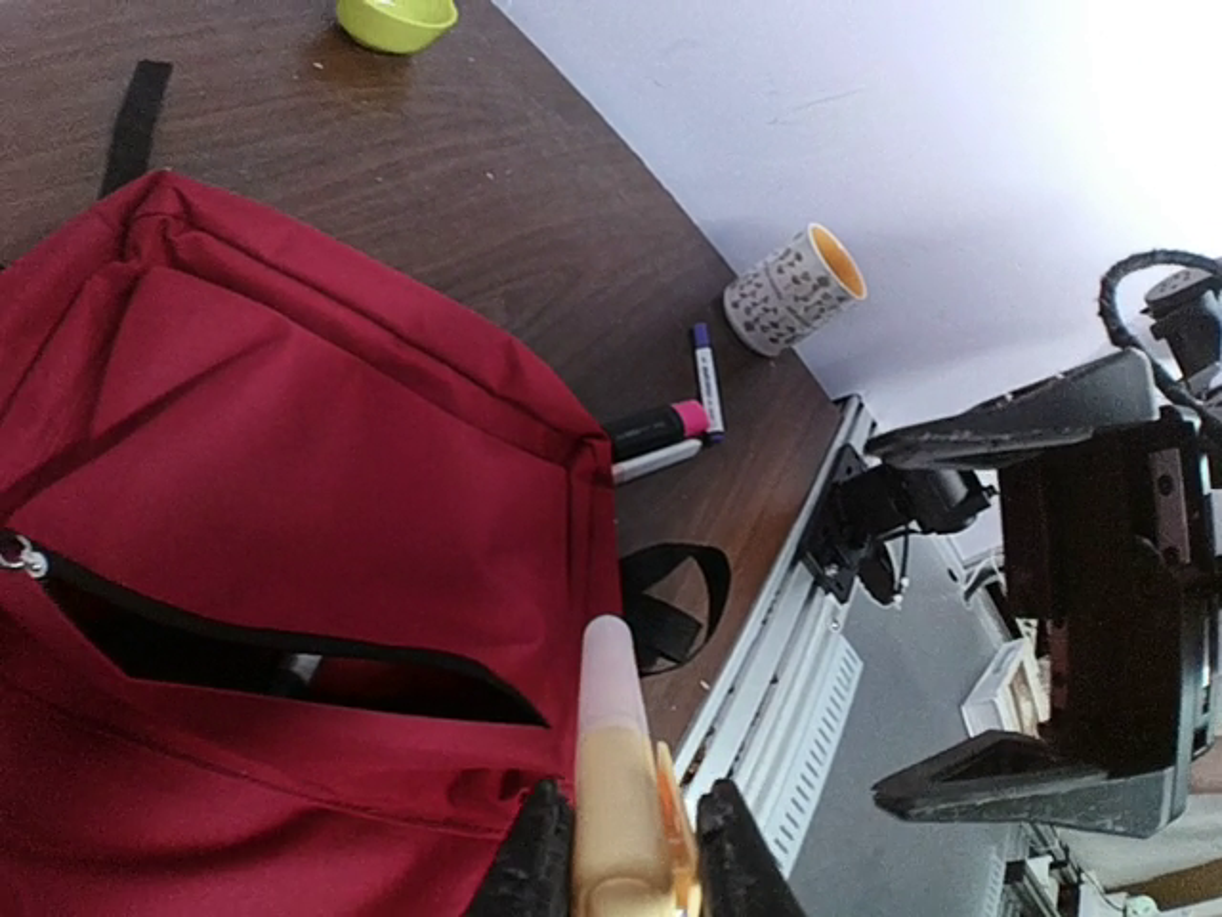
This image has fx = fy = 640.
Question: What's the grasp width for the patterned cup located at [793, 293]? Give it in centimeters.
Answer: I'd say 8.1 cm.

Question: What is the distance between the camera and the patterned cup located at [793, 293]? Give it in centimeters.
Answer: Depth: 56.1 cm.

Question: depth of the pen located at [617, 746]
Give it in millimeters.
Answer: Depth: 102 mm.

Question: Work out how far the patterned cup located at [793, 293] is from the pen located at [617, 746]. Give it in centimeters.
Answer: Estimated: 52.9 cm.

